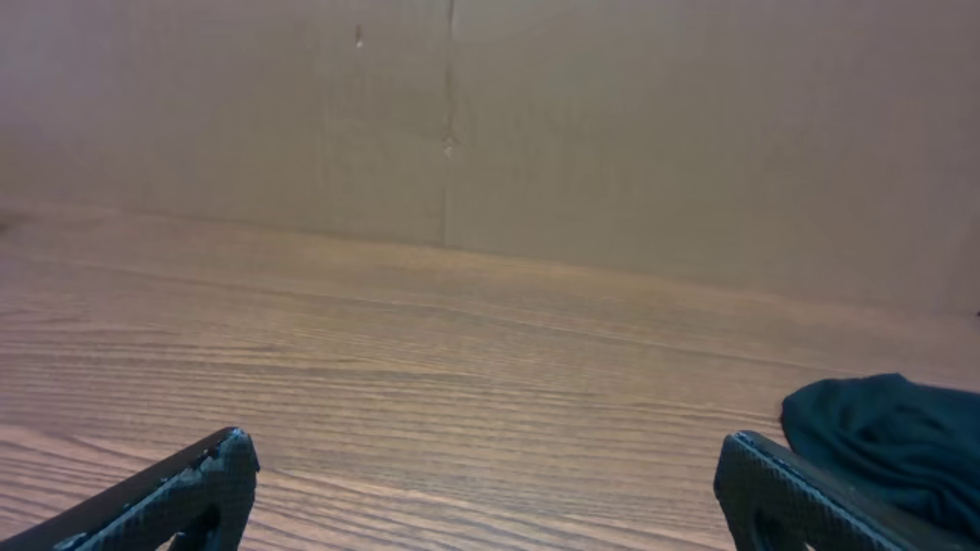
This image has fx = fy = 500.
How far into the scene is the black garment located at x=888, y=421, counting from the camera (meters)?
0.364 metres.
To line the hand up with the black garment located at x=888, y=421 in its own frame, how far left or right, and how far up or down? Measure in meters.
Right by 0.297 metres and down by 0.180 metres.
